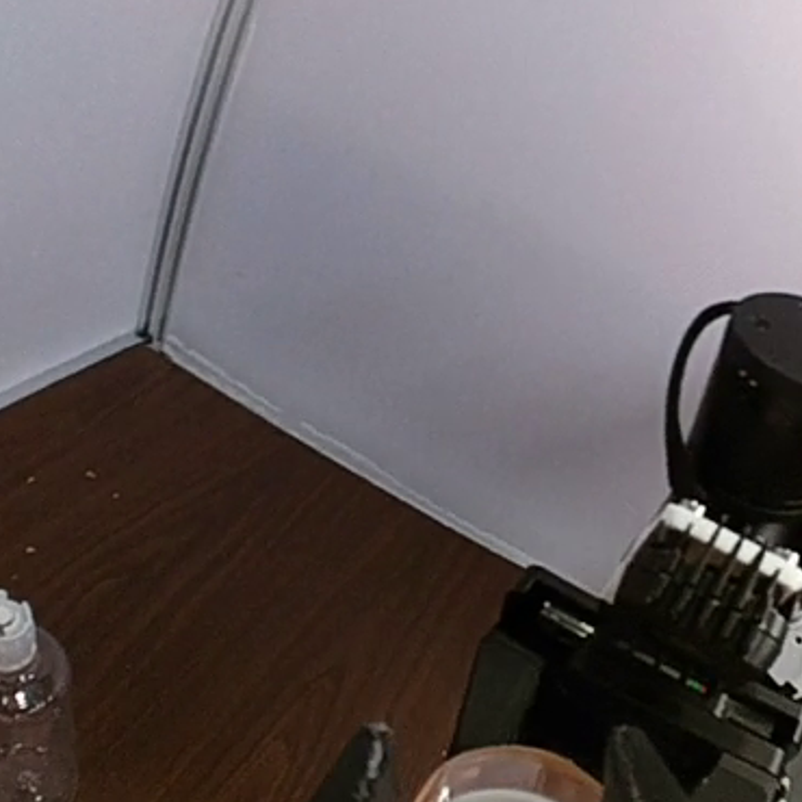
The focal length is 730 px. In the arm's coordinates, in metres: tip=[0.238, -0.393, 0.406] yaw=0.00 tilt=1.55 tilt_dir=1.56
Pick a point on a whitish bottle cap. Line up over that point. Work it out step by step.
Whitish bottle cap: pixel (3, 623)
Spot straight below the gripper: (485, 781)
Offset right in the picture ≈ -0.164 m
Offset up in the picture ≈ 0.133 m
Picture right, in the arm's axes = (cos(yaw), sin(yaw)) = (cos(0.00), sin(0.00)) = (1.000, 0.000)
Picture up, in the arm's axes = (-sin(yaw), cos(yaw)) = (0.000, 1.000)
Move = offset right · picture right + offset up · picture up = -0.164 · (1.000, 0.000) + 0.133 · (0.000, 1.000) = (-0.164, 0.133) m
New position = tip + move = (0.238, -0.393) + (-0.164, 0.133) = (0.074, -0.260) m
Distance to move = √((-0.164)² + 0.133²) = 0.211 m
Lined up already (within 0.02 m)? 0.211 ≥ 0.02, so no
